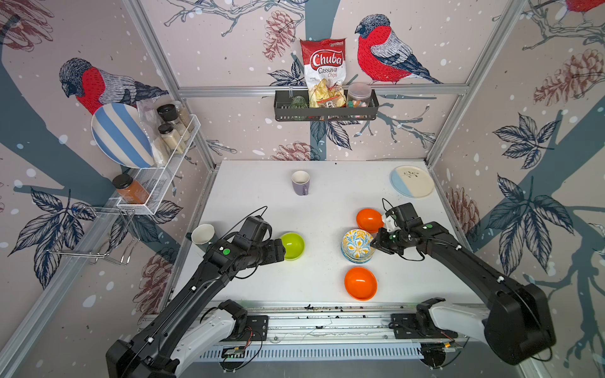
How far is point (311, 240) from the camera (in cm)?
94.8
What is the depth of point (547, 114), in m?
0.66
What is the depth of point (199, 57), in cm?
85.2
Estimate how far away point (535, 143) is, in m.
0.69
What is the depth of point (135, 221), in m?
0.75
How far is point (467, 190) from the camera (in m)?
0.99
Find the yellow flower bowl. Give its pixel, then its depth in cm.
(356, 260), 81.7 cm
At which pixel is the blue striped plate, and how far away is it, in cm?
(119, 129), 68.1 cm
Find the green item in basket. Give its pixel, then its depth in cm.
(295, 104), 93.4 cm
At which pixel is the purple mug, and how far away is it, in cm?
(300, 182), 102.3 cm
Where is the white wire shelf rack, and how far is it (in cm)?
(153, 179), 75.7 cm
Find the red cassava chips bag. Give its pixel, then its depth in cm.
(324, 60), 80.4 cm
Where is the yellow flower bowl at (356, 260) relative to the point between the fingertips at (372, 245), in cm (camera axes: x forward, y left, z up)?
-2.2, 6.2, -4.8
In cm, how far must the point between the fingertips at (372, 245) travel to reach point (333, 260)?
16.7
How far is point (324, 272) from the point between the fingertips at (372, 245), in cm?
20.6
